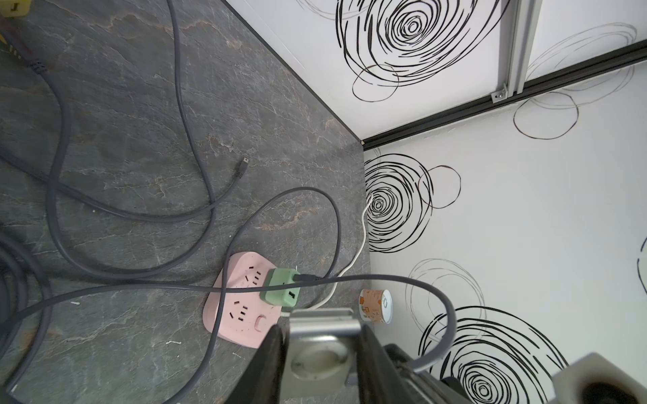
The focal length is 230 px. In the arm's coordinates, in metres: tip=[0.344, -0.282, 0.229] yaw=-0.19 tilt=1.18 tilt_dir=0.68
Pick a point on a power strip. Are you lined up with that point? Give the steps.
Power strip: at (238, 308)
Spot straight below the gripper: (321, 332)
Gap right in the picture ≈ 0.103 m, after correcting for the viewing angle (in raw pixels, the point is left of the landing spot)
Gap up in the picture ≈ -0.008 m, after correcting for the viewing angle (in raw pixels, the point is above the landing spot)
Picture right, in the arm's axes = (cos(yaw), sin(yaw)) = (cos(-0.19), sin(-0.19)) = (0.982, -0.189)
Picture up, in the arm's axes = (-sin(yaw), cos(yaw)) = (0.189, 0.982)
Move = gap right * picture right + gap up * picture up = 0.103 * (0.982, -0.189) + (-0.008) * (0.189, 0.982) = (0.100, -0.027) m
Target = tip + move = (0.344, -0.282) + (0.100, -0.027) = (0.444, -0.309) m
Length of the move = sqrt(0.100^2 + (-0.027)^2) = 0.104 m
Lined up (within 0.02 m)? 0.104 >= 0.02, so no
